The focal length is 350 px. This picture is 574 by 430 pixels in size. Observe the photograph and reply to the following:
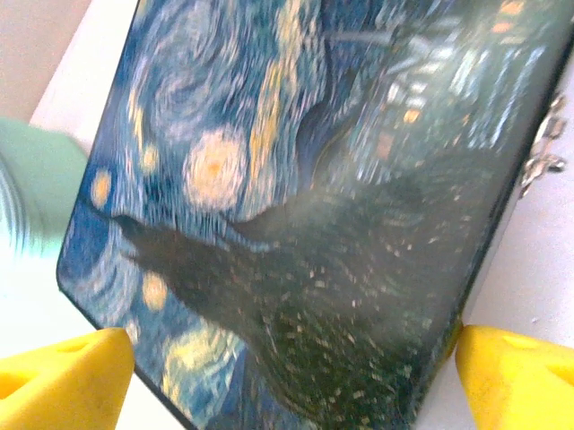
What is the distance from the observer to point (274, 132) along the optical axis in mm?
116

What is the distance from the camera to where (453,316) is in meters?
0.08

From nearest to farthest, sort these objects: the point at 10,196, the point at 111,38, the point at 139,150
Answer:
the point at 139,150, the point at 10,196, the point at 111,38

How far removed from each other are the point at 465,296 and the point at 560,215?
0.09 metres

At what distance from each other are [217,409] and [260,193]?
7.3 cm

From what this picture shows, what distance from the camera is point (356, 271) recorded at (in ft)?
0.31

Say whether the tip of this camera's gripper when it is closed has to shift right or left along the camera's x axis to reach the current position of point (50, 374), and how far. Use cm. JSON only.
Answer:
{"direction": "left", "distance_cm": 4.8}

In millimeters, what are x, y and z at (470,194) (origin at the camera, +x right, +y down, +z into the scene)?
(43, -5, 83)

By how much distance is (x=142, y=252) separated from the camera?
0.479 feet

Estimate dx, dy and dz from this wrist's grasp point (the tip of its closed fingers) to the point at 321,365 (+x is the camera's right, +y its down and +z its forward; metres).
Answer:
(0.008, 0.007, 0.004)

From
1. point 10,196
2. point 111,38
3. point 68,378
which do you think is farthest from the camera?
point 111,38

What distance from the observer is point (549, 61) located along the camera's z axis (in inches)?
3.03

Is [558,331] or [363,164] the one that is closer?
[363,164]

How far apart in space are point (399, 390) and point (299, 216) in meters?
0.05

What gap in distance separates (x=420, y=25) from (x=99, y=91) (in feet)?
1.17

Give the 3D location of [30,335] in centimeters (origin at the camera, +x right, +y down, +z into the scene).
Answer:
(-26.8, 12.6, 36.3)

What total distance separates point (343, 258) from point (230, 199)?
0.05 m

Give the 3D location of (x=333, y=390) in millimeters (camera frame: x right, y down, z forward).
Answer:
(12, 48, 95)

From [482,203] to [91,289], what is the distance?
164 millimetres

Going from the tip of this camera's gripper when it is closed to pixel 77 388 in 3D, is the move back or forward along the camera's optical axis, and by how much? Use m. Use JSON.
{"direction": "back", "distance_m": 0.021}

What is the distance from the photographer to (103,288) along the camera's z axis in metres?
0.16

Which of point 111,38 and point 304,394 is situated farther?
point 111,38

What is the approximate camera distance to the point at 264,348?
109 mm

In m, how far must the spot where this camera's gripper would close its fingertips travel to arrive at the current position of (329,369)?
0.01

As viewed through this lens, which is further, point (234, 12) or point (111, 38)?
point (111, 38)

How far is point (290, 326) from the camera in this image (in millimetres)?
105

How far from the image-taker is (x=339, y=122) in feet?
0.34
